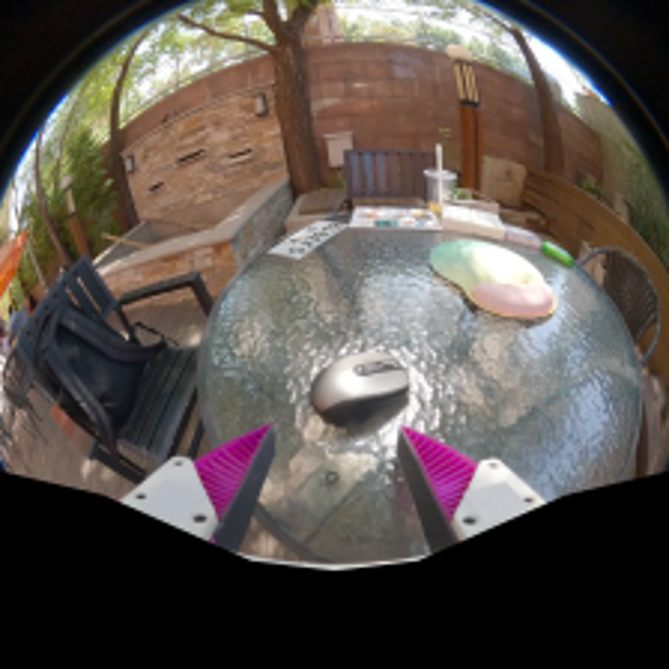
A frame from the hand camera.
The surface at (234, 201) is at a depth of 297 centimeters.
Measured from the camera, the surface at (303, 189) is 281 centimeters away.
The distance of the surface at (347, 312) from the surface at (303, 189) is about 304 centimeters.
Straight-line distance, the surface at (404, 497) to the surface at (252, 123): 353 centimeters.
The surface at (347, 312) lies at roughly 34 centimeters from the camera.
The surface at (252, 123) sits 224 centimeters from the camera.
